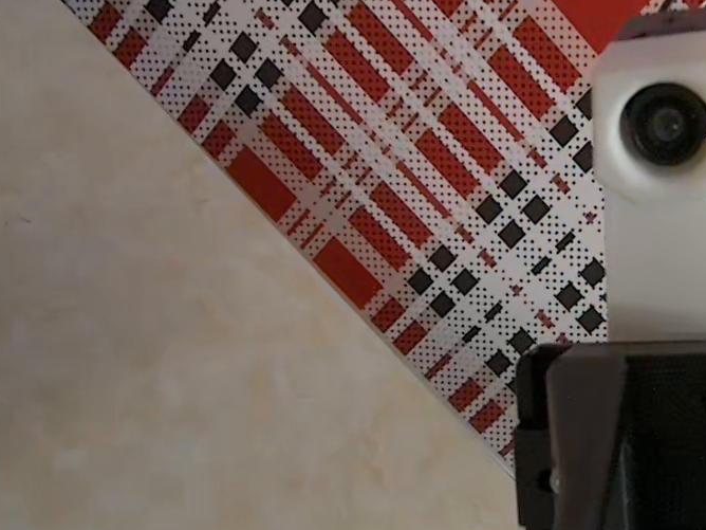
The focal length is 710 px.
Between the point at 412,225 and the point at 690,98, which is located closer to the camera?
the point at 690,98

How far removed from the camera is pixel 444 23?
644 millimetres

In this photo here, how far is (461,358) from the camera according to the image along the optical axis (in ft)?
2.379

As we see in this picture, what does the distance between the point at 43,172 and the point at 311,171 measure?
238 mm

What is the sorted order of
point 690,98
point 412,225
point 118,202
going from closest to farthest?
point 690,98 → point 118,202 → point 412,225

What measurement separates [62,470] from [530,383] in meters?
0.305

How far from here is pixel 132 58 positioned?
2.570 ft

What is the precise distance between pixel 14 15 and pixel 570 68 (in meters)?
0.428

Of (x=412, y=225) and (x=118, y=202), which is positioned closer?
(x=118, y=202)

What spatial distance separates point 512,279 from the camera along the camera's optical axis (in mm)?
680

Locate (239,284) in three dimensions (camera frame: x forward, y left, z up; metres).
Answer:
(0.599, 0.076, -0.014)

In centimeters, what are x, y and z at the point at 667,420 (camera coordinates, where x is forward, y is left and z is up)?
(16.2, -7.6, -3.6)

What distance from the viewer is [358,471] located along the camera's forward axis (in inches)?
21.41

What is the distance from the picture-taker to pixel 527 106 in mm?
631

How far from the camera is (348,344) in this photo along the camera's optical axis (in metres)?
0.630

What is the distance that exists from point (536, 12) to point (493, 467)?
1.249 ft

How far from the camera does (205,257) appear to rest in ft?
1.967

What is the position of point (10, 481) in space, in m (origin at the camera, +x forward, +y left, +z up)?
(0.411, 0.151, -0.097)

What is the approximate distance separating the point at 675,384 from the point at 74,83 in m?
0.576

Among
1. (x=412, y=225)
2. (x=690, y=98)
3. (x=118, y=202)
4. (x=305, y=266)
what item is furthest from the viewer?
(x=412, y=225)

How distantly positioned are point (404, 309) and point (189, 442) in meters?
0.299

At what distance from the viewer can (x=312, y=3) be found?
0.693 metres

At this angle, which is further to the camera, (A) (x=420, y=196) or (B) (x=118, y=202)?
(A) (x=420, y=196)
